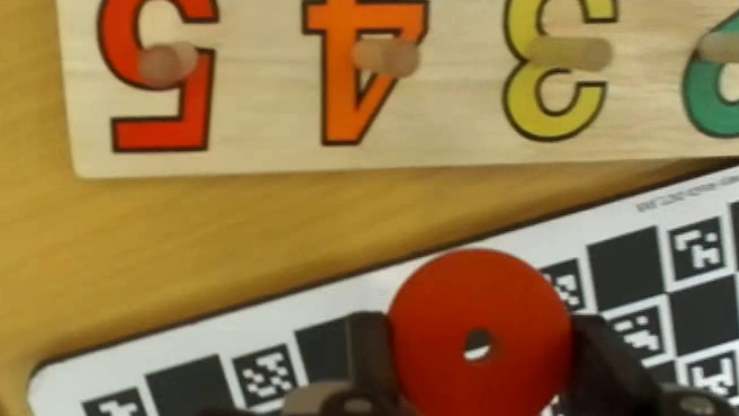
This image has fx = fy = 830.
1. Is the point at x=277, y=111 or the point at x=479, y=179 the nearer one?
I'd say the point at x=277, y=111.
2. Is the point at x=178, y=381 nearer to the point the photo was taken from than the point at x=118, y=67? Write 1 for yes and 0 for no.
0
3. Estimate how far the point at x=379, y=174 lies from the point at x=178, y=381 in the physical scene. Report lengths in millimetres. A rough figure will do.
74 millimeters or so.
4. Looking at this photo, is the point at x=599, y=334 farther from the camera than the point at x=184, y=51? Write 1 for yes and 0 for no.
0
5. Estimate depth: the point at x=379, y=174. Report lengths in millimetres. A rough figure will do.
The depth is 211 millimeters.
